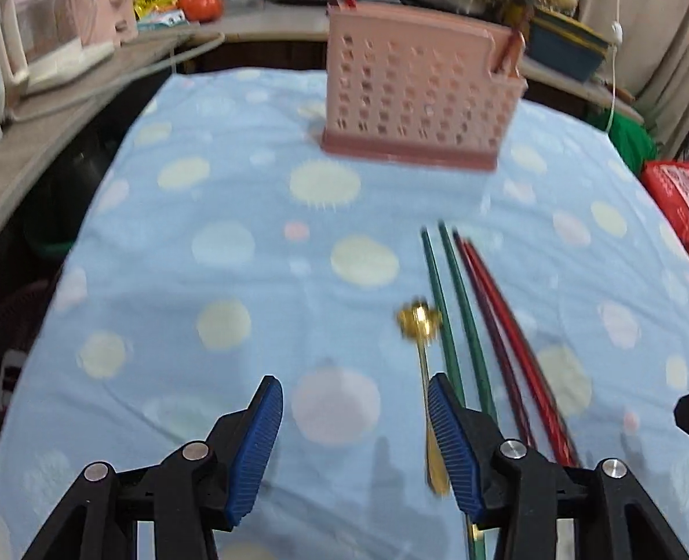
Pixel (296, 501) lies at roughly 154 mm from the camera.
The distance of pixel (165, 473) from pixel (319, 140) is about 340 mm.
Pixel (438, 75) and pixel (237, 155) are 202 mm apart.
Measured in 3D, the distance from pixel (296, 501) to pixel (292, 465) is 20 mm.
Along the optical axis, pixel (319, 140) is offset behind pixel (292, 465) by 182 mm.
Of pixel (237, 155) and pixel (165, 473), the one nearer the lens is pixel (165, 473).
